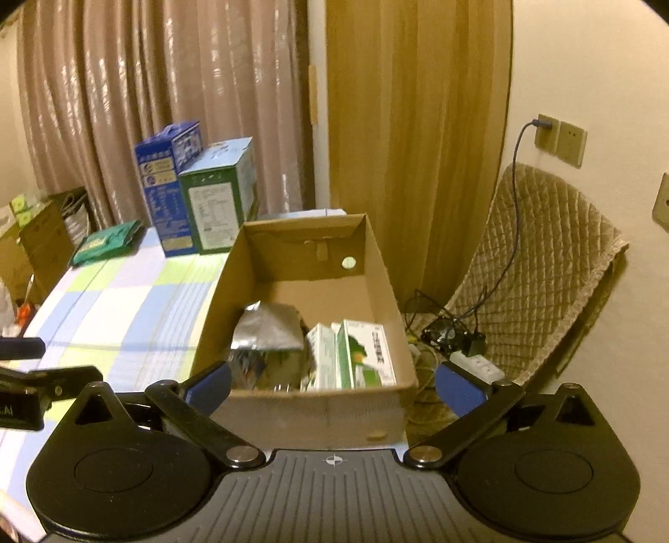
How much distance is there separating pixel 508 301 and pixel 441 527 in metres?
0.796

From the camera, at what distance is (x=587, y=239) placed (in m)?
0.440

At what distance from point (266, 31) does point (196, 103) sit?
50.2 centimetres

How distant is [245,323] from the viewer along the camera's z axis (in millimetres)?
371

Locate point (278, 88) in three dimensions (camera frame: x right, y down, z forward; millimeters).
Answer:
(-255, -946, 1238)

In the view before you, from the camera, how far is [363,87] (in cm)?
63.2

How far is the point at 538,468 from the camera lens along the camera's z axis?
45 millimetres

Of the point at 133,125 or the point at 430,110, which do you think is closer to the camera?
the point at 430,110

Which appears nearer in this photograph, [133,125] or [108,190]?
[133,125]

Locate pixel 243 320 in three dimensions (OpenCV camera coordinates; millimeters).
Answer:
(-111, 37, 376)

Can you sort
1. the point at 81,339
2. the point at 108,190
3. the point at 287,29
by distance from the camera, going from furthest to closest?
the point at 108,190, the point at 287,29, the point at 81,339

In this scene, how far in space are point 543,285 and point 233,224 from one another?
690 millimetres

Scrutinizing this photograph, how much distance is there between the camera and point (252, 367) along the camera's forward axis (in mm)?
354

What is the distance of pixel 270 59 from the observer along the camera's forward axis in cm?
115.2

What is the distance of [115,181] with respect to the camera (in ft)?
4.547

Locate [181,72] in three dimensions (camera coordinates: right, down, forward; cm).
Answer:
(-74.1, -106.7, 112.6)

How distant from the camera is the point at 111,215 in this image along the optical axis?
1.487 metres

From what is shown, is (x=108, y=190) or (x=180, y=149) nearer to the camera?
(x=180, y=149)

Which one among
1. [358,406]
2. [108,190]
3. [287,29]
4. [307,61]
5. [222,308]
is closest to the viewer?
[358,406]

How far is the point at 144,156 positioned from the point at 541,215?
0.866 metres

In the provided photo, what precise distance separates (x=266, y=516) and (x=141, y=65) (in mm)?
1760

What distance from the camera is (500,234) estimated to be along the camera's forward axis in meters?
0.736

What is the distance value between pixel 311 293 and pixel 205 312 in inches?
7.75
